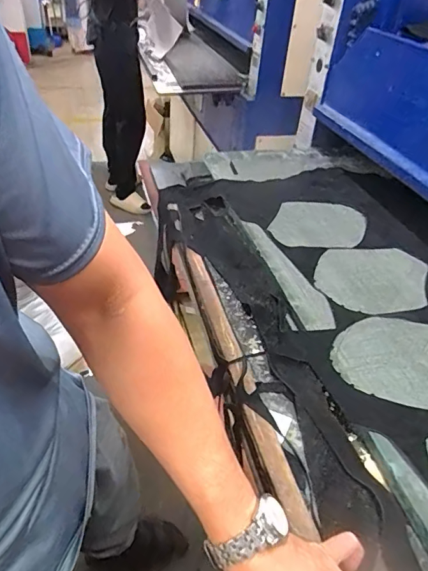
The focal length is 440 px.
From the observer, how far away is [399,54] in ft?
3.174

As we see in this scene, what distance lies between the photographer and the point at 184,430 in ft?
1.160

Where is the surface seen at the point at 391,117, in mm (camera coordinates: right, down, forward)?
(375, -354, 986)

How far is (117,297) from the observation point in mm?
336

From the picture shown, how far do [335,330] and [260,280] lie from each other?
17.3cm

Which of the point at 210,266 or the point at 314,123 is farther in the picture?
the point at 314,123

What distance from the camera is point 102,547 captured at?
96.1cm

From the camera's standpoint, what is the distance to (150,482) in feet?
4.294

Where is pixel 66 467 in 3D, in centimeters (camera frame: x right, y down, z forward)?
(-15.8, 19.4, 45.3)

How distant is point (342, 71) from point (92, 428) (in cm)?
106.5

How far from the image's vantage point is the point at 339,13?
3.748ft

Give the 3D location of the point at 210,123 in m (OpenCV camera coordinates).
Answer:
(-0.022, -0.901, 2.551)

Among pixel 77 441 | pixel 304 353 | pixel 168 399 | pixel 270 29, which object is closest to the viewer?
pixel 168 399

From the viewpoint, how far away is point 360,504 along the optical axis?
0.487m

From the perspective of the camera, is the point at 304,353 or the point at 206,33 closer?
the point at 304,353

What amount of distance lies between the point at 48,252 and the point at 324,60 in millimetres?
1153

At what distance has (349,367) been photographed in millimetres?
633

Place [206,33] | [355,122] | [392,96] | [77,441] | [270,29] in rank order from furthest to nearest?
[206,33] → [270,29] → [355,122] → [392,96] → [77,441]

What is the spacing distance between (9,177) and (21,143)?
0.021 meters

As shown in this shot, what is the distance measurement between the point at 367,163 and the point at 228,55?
1.305m

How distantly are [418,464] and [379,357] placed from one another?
17.1 centimetres

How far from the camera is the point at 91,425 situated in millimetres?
558

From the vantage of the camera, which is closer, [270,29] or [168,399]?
[168,399]
